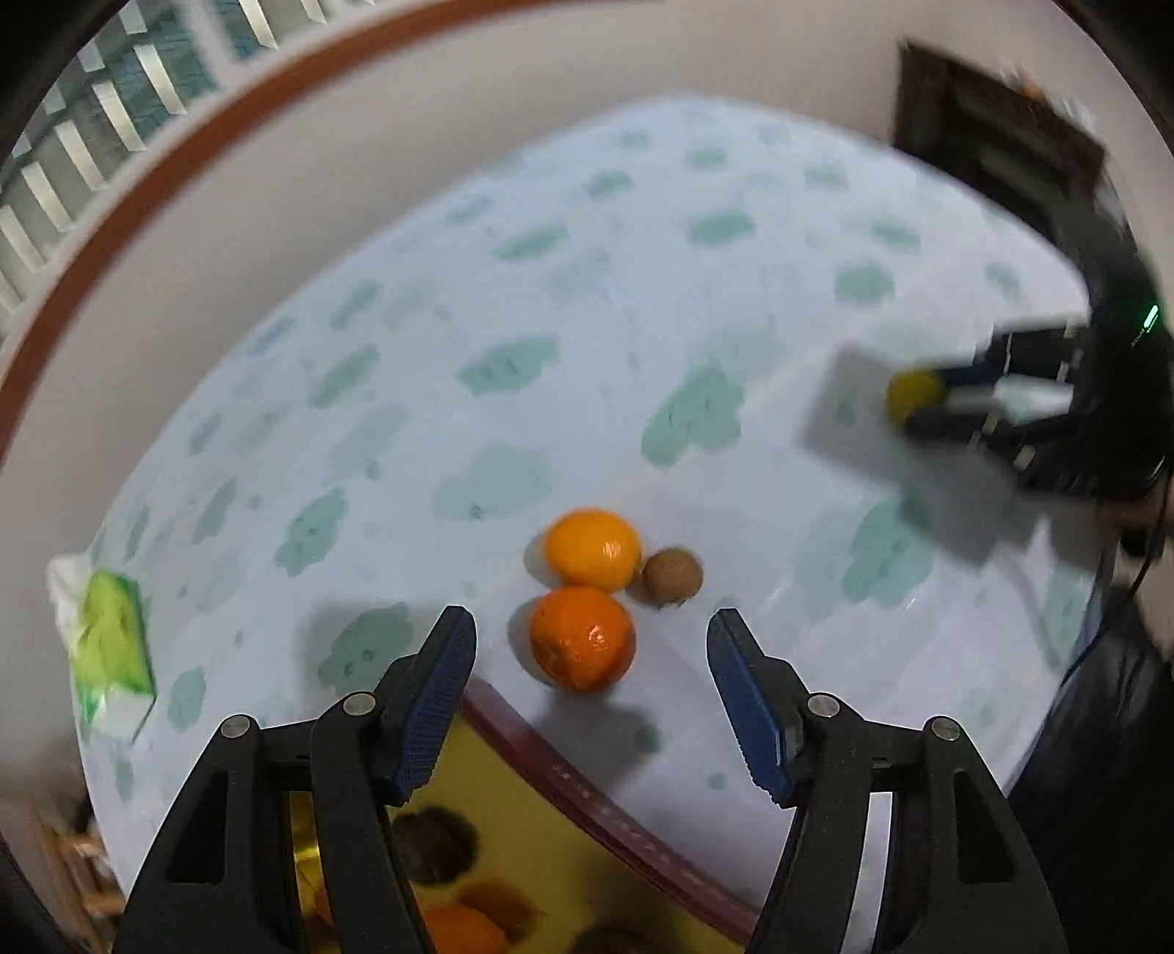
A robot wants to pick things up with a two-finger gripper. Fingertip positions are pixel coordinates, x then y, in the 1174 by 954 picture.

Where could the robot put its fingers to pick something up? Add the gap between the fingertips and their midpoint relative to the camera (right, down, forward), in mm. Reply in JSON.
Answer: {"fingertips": [[544, 527], [656, 686]], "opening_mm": 86, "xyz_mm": [2, 44, 184]}

